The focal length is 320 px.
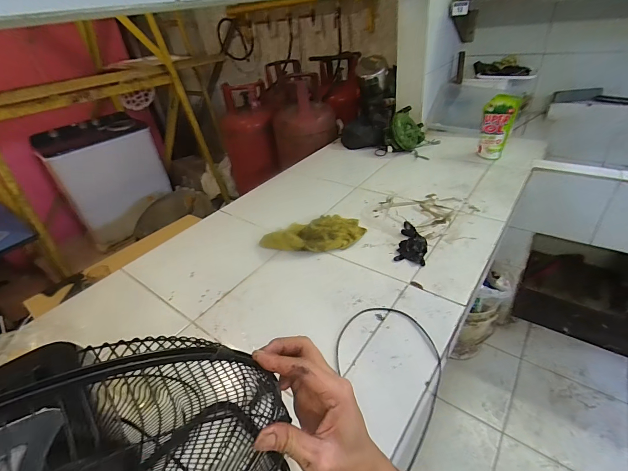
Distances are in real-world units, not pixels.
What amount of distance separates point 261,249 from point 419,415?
0.662 m

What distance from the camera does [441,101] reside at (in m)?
1.872

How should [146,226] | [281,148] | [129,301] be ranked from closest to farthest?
[129,301] → [281,148] → [146,226]

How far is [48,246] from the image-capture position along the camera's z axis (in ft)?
6.235

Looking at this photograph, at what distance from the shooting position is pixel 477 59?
1941mm

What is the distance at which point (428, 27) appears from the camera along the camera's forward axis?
1.549 m

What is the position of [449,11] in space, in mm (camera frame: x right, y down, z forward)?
(685, -1133, 1616)

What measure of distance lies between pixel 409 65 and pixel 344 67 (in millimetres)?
791

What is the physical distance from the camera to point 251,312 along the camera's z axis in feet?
2.743

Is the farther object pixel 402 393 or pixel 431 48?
pixel 431 48

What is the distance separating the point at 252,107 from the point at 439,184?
3.892ft

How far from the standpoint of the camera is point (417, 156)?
5.219 ft

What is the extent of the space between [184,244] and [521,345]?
1.798 m

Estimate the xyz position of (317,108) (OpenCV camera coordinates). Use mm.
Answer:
(20, -705, 1772)

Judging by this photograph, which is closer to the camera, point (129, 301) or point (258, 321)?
point (258, 321)

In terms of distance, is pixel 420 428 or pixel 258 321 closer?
pixel 420 428

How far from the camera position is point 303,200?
1.317m

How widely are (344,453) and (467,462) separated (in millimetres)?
1375

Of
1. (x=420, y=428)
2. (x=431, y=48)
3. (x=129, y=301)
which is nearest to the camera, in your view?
(x=420, y=428)

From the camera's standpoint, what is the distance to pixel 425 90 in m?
1.745

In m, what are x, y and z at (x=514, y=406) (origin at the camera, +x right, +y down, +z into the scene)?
(0.944, 0.804, 1.503)

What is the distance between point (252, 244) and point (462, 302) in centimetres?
67.9

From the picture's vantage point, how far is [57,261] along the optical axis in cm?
199.1
